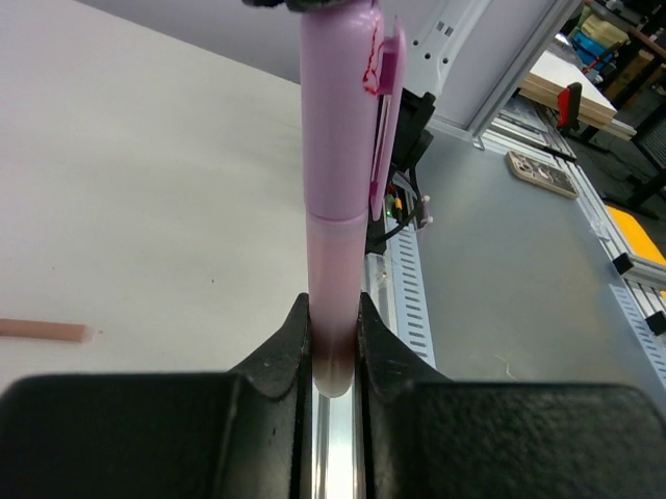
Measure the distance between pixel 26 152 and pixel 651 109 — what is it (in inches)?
185.63

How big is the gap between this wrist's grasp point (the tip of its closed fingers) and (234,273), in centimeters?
25.1

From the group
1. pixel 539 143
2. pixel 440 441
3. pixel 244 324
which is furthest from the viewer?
pixel 539 143

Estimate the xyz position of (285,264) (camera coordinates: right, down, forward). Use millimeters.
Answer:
(-54, 14, 412)

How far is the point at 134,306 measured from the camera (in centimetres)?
32.6

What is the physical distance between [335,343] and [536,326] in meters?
0.45

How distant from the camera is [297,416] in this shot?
0.07 metres

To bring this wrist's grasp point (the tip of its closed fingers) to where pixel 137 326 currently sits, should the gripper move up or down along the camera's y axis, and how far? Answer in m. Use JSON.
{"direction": "down", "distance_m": 0.041}

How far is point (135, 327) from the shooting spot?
315mm

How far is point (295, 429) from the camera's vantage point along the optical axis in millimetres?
67

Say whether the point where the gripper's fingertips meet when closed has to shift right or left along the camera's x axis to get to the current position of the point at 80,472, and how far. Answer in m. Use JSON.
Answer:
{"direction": "left", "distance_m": 0.018}

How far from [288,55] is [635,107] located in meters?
4.22

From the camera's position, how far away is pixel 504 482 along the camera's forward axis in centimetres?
3.0

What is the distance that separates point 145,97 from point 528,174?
0.63 metres

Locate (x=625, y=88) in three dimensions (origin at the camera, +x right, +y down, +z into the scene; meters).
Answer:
(2.478, -1.399, 3.482)

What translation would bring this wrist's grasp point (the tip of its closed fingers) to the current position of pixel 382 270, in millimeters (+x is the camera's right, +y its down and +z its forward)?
(50, 4, 305)

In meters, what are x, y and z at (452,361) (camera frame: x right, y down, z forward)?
(0.115, 0.112, 0.412)

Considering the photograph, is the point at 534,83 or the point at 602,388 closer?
the point at 602,388

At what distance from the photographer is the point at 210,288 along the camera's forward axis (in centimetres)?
36.3

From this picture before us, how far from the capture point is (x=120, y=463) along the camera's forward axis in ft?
0.10

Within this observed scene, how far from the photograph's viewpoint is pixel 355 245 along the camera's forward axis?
92 mm

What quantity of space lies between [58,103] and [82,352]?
11.84 inches

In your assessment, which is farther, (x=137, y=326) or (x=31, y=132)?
(x=31, y=132)

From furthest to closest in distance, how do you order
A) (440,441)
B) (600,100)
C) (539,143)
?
(600,100) > (539,143) > (440,441)

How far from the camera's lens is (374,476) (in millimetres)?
67

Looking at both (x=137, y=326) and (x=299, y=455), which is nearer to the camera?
(x=299, y=455)

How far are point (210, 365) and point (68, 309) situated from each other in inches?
4.49
